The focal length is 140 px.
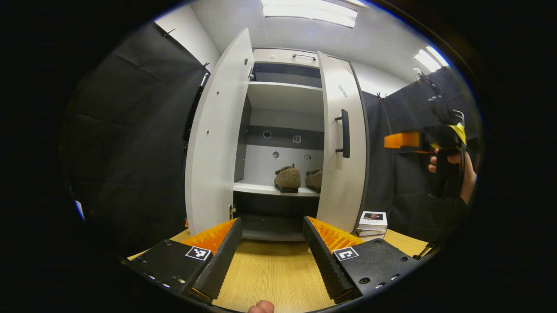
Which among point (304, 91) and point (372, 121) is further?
point (372, 121)

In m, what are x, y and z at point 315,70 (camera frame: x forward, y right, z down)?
(0.585, 0.200, -0.526)

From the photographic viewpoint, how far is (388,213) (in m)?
1.040

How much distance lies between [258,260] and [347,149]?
55.7 cm

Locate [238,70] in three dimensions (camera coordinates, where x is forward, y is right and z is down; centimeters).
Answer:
(36.5, -13.3, -33.0)

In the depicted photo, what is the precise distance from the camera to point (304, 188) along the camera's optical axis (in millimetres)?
565

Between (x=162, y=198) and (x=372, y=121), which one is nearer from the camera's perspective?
(x=162, y=198)

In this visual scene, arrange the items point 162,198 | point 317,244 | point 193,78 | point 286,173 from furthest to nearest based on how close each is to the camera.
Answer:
point 193,78, point 162,198, point 286,173, point 317,244

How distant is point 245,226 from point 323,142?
66.1 cm

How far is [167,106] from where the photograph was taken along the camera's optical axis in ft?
2.301

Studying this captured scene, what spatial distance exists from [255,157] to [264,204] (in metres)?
0.315

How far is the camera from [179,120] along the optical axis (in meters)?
0.845

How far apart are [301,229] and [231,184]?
0.369 m

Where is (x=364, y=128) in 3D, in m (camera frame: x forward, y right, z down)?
(0.473, 0.351, -0.132)

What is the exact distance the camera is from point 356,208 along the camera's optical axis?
44.9cm

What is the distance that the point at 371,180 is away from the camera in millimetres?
1067

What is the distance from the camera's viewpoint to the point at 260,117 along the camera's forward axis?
2.603 feet

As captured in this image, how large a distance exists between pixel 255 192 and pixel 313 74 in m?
0.730

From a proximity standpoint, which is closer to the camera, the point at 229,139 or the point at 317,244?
the point at 317,244

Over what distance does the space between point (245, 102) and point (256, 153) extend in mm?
334

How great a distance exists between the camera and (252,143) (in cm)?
79.5

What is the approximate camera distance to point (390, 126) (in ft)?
3.465

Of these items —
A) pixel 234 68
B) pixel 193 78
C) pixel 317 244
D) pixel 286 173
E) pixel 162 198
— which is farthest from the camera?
pixel 193 78
